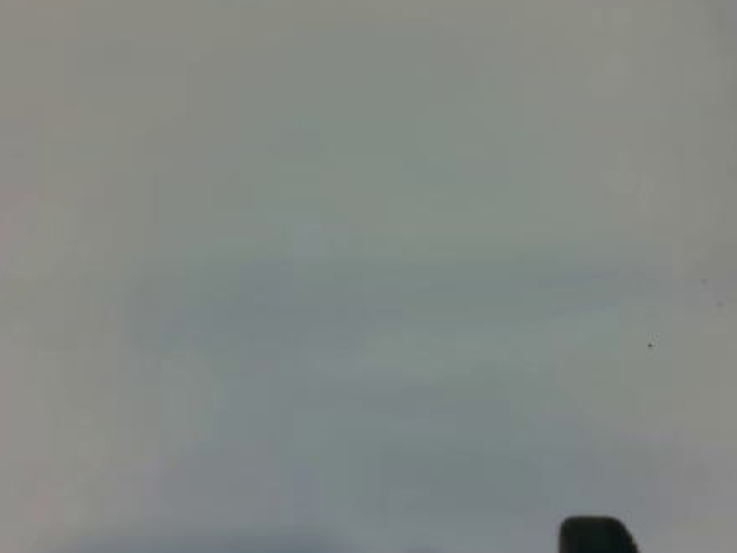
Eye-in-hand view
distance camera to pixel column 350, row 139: 0.435 m
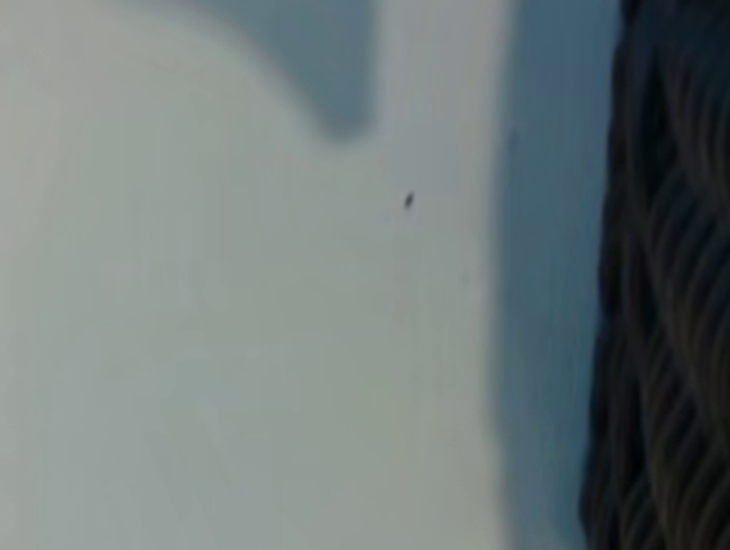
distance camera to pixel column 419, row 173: 0.200 m
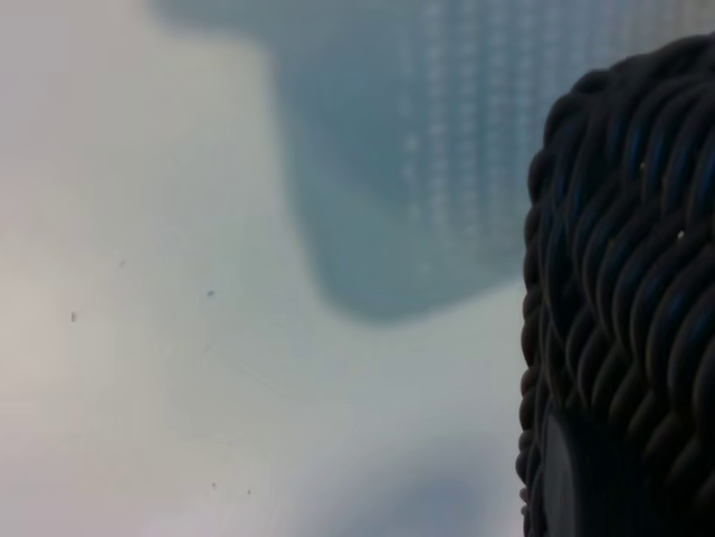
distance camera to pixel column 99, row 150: 0.181 m
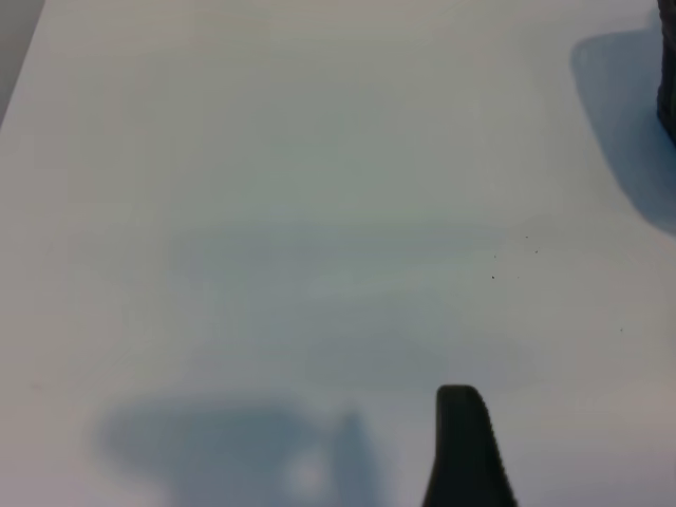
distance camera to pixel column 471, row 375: 0.330 m
